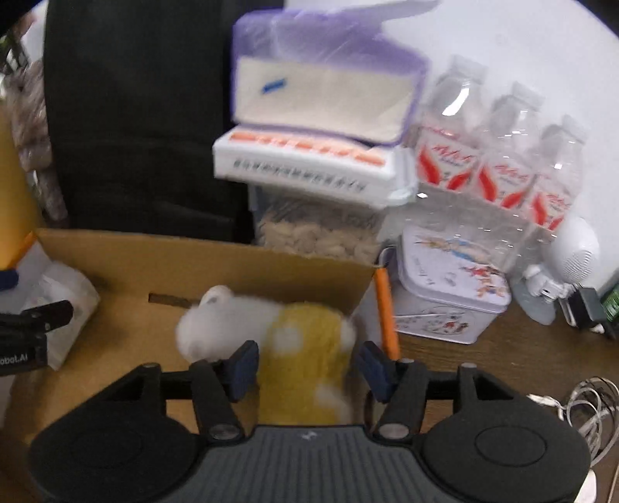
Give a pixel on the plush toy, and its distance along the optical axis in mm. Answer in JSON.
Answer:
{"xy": [294, 341], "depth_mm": 178}

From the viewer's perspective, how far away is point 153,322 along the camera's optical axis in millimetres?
227

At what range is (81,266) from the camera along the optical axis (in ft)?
0.707

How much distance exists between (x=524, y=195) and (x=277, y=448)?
29.7cm

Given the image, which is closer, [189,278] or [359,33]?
[359,33]

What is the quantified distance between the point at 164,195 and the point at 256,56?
0.504 ft

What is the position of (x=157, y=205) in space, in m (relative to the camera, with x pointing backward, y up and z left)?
(-0.239, 0.068, 0.146)

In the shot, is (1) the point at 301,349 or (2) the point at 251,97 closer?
(2) the point at 251,97

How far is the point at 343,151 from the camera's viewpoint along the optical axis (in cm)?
16.0

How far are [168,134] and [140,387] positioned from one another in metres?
0.194

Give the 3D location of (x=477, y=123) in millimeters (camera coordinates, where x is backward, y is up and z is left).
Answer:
(-211, 145, -156)

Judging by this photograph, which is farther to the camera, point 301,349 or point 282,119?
point 301,349

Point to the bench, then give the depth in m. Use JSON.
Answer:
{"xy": [503, 368], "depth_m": 0.238}

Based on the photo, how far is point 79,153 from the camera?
211mm

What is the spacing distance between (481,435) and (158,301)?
26.2 centimetres

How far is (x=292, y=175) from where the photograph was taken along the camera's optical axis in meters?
0.162

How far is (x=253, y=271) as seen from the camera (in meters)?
0.213

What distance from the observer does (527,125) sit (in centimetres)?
19.5

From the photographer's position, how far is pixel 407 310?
23.6 cm
